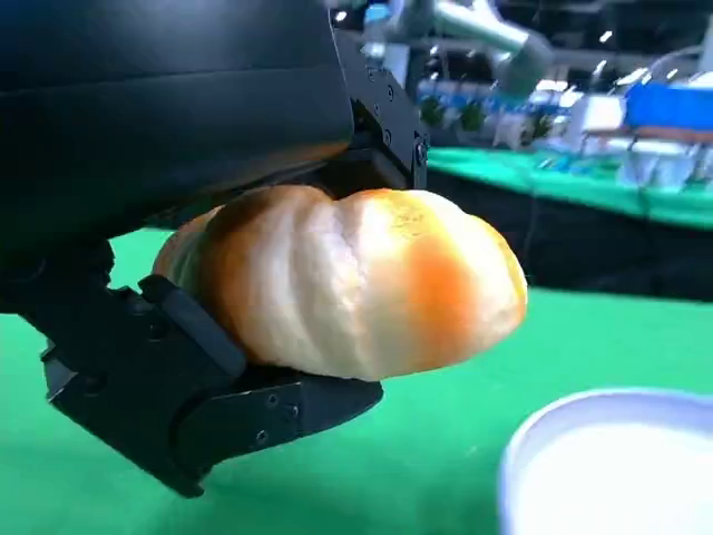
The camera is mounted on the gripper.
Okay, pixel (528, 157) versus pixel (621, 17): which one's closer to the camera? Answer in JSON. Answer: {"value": "pixel (528, 157)"}
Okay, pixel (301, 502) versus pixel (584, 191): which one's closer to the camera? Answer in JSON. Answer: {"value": "pixel (301, 502)"}
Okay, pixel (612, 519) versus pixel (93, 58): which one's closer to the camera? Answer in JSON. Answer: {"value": "pixel (93, 58)"}
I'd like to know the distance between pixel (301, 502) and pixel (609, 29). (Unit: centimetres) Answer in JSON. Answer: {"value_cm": 469.4}
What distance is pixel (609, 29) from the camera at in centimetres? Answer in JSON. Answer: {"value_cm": 373.6}
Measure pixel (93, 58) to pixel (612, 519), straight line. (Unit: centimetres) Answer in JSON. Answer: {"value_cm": 21.5}
